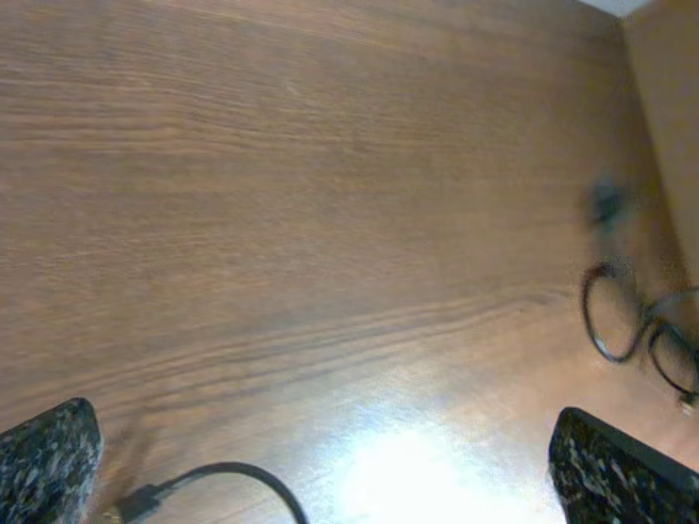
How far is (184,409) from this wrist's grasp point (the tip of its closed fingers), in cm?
22.0

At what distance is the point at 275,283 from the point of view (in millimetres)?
337

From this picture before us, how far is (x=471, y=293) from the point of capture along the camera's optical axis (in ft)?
1.499

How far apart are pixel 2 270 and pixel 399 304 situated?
278 mm

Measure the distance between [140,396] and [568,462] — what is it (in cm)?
24.6

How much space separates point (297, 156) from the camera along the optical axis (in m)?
0.368

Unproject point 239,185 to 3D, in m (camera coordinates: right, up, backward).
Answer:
(-0.078, 0.054, -0.334)

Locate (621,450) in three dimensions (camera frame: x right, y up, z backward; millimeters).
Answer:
(44, -31, -78)

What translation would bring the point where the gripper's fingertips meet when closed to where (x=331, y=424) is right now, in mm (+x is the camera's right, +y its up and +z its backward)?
(-9, -84, -247)

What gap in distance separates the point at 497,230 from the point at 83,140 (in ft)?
1.270

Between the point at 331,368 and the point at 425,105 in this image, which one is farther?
the point at 425,105

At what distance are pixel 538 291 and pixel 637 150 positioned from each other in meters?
0.398

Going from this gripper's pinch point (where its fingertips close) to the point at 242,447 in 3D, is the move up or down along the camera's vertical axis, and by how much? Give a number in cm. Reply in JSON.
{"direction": "down", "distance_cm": 8.6}

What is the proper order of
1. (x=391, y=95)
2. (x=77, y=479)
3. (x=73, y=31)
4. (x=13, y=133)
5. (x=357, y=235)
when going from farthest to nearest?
(x=391, y=95) > (x=357, y=235) > (x=73, y=31) > (x=13, y=133) > (x=77, y=479)

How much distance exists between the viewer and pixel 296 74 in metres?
0.382

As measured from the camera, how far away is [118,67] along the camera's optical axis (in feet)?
0.979

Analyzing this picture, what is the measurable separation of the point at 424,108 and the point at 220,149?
0.742ft

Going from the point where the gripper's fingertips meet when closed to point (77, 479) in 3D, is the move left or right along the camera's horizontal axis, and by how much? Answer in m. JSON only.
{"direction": "left", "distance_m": 0.046}

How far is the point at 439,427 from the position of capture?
1.323ft

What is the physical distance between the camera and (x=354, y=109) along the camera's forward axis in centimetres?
41.2

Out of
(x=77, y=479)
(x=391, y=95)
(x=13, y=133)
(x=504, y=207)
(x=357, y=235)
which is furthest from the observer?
(x=504, y=207)

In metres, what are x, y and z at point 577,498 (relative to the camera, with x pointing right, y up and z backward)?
(0.043, -0.044, -0.089)

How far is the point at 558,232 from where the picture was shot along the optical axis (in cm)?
57.1

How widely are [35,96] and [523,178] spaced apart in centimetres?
47.4

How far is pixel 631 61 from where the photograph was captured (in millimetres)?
808

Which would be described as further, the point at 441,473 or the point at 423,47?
the point at 423,47

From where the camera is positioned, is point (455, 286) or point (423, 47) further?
point (423, 47)
